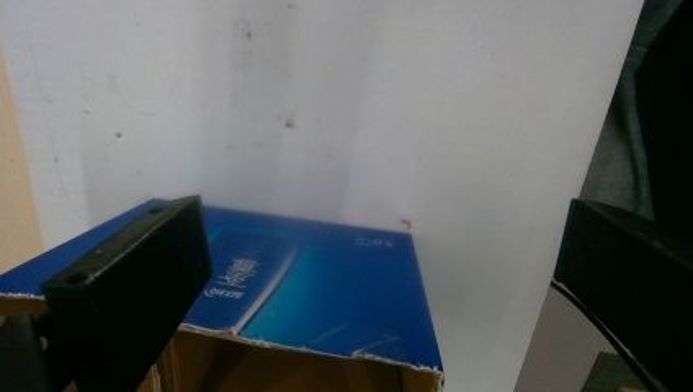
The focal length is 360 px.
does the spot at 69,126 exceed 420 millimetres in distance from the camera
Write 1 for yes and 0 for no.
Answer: 0
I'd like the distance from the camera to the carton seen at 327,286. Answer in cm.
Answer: approximately 22.8 centimetres
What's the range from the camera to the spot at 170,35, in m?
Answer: approximately 0.283 metres
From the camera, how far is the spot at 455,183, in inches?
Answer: approximately 12.2 inches
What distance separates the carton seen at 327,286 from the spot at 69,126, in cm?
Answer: approximately 27.8 centimetres
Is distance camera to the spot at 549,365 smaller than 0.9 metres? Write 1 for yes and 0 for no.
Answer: 1
